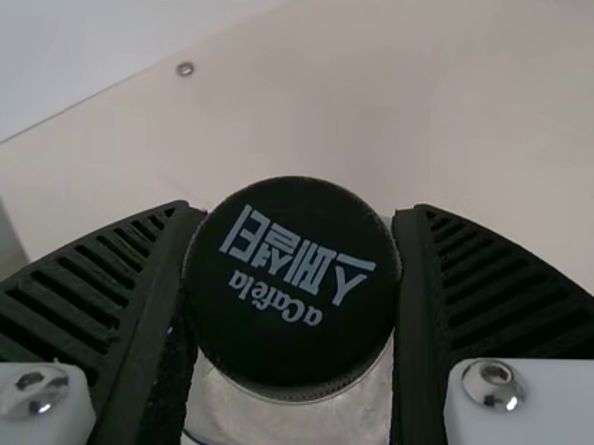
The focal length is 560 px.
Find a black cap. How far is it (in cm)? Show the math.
Location: (292, 262)
Endpoints: (291, 178), (291, 398)
Apparent size = 398 - 178 = 220 px
Real size ≈ 3.9 cm
Depth = focal length * real size / apparent size = 560 * 3.9 / 220 = 9.9 cm
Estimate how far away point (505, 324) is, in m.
0.086
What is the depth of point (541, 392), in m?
0.066
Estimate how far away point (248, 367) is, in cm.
9.3
